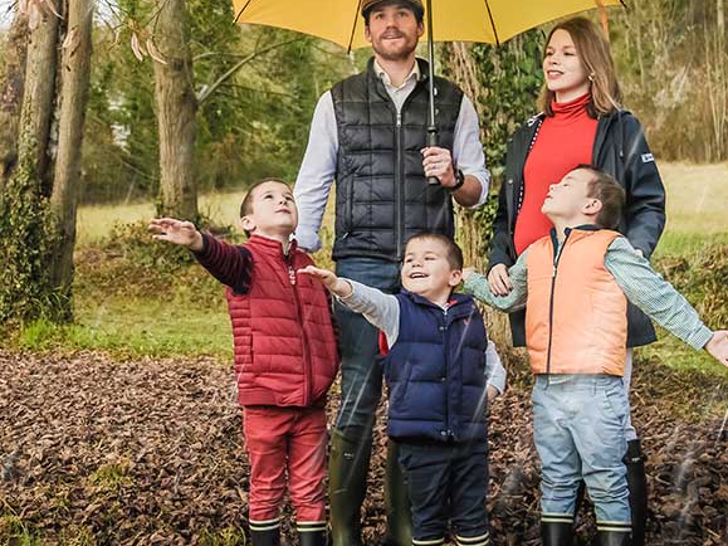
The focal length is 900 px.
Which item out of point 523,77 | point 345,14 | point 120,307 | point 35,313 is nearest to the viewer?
point 345,14

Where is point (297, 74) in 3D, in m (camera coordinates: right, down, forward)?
(-1.31, -3.87, 17.47)

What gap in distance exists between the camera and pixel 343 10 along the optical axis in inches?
146

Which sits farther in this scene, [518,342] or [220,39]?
[220,39]

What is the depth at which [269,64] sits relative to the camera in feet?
55.3

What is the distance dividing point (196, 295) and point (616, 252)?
9287 millimetres

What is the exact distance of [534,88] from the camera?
625cm

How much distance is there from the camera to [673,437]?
5252mm

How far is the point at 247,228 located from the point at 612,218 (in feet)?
4.04

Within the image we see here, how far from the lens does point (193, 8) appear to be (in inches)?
612

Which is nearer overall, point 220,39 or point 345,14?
point 345,14

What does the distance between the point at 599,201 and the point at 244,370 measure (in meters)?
1.33

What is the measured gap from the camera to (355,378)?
3.32m

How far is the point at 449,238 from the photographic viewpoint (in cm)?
324

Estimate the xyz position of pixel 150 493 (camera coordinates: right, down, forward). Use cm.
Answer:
(-103, 106, 431)

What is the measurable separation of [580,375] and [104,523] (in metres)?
2.23

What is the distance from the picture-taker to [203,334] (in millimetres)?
9730

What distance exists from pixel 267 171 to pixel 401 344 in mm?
15026

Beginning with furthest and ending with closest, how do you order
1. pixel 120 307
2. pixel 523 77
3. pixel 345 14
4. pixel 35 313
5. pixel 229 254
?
pixel 120 307 > pixel 35 313 > pixel 523 77 > pixel 345 14 > pixel 229 254

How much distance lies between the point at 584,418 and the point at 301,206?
1.21m

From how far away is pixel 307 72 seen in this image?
17.7 m

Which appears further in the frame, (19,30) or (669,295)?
(19,30)

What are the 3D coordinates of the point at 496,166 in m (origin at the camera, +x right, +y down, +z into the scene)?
(0.89, -0.73, 6.26)
